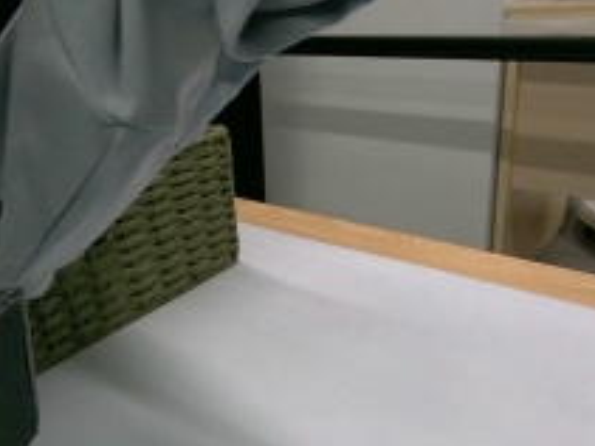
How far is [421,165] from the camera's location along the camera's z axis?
5.246 feet

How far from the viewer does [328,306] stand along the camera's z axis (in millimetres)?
456

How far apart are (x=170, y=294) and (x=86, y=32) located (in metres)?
0.296

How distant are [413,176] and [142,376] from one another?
131.7 centimetres

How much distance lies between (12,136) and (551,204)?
1852mm

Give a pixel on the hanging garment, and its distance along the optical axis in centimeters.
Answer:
(102, 86), 21.2 centimeters

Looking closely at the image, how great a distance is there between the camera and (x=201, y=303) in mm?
475

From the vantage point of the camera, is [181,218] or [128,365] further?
[181,218]

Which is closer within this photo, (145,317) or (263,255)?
(145,317)

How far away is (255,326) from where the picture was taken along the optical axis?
0.436m

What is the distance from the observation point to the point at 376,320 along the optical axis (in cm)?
43.4

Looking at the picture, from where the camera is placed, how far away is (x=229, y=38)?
20.1 cm

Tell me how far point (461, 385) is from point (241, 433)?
0.132 meters

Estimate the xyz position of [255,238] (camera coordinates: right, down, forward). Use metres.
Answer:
(-0.041, 0.016, 0.588)

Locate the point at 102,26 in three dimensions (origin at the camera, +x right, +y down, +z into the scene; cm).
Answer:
(-6.6, -6.6, 21.1)

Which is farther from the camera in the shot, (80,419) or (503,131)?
(503,131)

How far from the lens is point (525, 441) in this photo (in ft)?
1.022

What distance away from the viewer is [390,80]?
1.567 m
